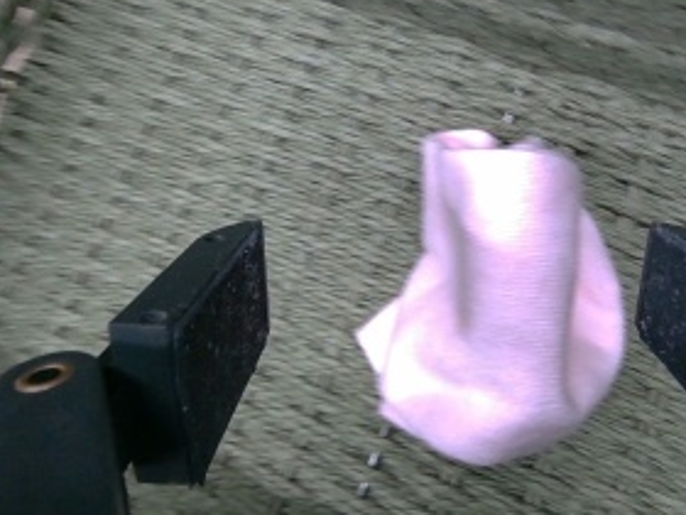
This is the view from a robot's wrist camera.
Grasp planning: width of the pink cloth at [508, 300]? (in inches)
2.5 in

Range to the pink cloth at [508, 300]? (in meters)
0.120 m

